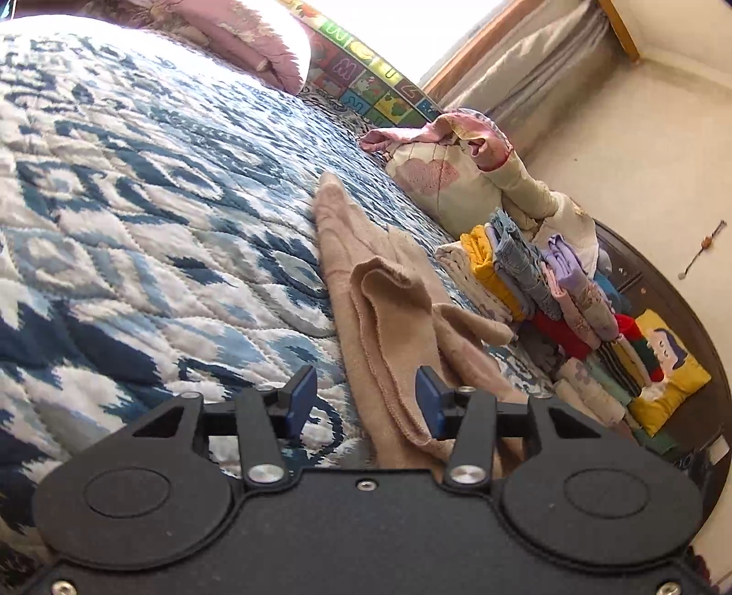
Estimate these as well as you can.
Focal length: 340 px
Work out how far the point at (177, 213) is from the quilted bed at (137, 205). Use cm.
3.4 cm
how far the point at (195, 332) from the point at (553, 70)
Use cm.
229.5 cm
